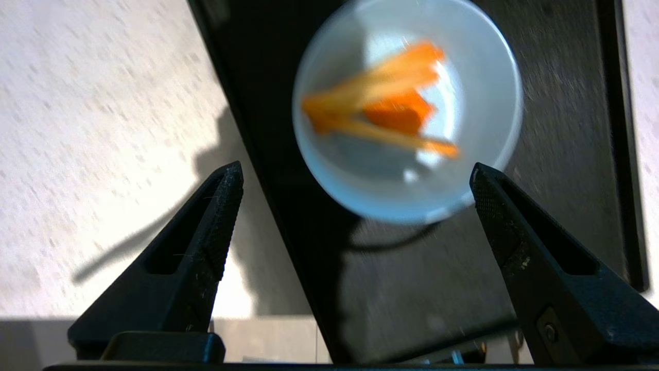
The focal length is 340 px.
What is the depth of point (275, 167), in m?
0.231
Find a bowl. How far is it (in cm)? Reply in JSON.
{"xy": [397, 184], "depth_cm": 21.1}
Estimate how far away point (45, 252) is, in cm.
24.2
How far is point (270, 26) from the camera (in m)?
0.211
